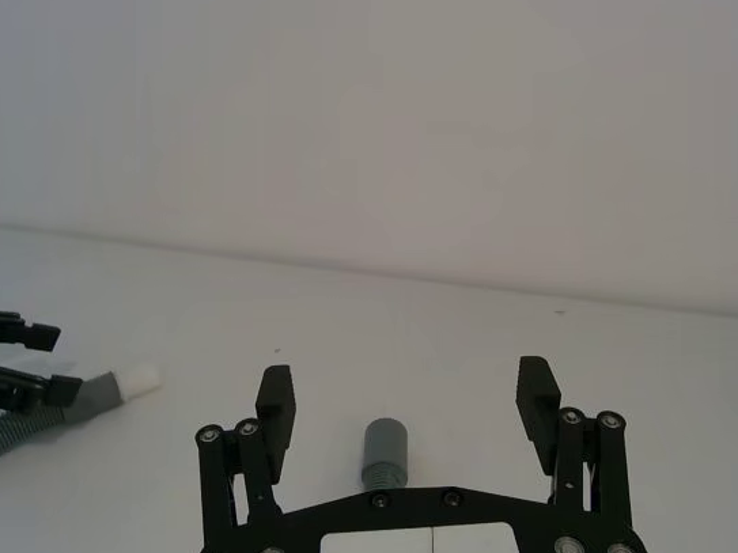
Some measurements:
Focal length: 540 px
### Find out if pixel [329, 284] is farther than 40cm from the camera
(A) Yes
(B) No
A

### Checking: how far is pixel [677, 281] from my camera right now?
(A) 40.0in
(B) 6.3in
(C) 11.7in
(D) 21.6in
D

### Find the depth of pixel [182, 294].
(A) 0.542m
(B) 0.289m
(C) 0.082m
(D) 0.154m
A

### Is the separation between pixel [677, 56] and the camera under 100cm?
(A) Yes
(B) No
A

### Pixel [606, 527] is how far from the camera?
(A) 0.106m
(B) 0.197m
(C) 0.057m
A

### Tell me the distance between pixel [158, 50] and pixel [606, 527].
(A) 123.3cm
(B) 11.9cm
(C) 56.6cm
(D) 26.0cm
C

